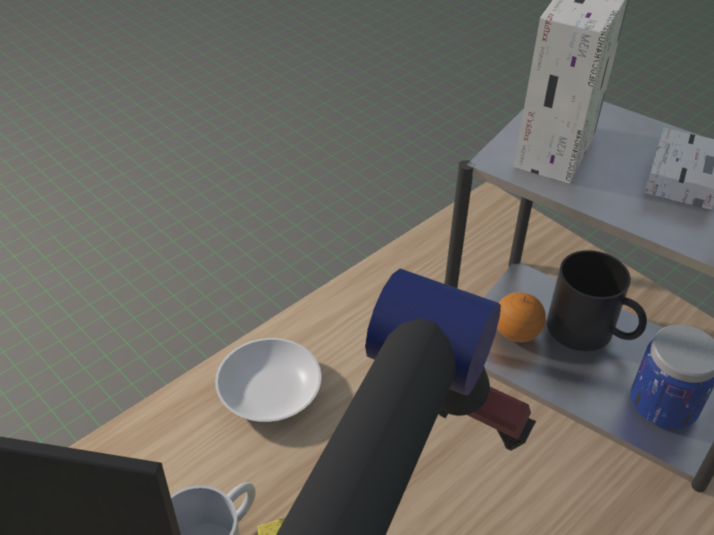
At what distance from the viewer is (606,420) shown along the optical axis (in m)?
1.016

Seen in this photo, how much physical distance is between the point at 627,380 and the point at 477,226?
1.113ft

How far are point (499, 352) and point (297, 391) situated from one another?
0.865 ft

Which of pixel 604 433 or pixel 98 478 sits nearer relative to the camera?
pixel 98 478

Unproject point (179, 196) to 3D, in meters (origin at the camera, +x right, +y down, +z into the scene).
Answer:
(-0.480, -0.192, 2.295)

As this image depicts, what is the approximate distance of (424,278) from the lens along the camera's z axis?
0.641 metres

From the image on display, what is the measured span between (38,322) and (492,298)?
1.225 m

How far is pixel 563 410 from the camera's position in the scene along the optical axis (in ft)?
3.375

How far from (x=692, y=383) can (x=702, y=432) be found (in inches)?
3.69

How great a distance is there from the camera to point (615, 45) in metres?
0.843

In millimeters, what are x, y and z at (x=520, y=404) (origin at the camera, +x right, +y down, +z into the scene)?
(143, 120, 739)

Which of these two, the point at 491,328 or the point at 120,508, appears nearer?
the point at 120,508

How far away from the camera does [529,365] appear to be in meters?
1.075

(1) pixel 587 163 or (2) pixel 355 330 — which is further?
(2) pixel 355 330

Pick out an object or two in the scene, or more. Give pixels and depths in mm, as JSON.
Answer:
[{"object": "mug", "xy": [587, 313], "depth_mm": 1046}, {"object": "bowl", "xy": [268, 379], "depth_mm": 1062}]

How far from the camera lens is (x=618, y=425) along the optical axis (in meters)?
1.010

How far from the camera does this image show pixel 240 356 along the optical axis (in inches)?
42.12

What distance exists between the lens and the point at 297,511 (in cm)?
47.5
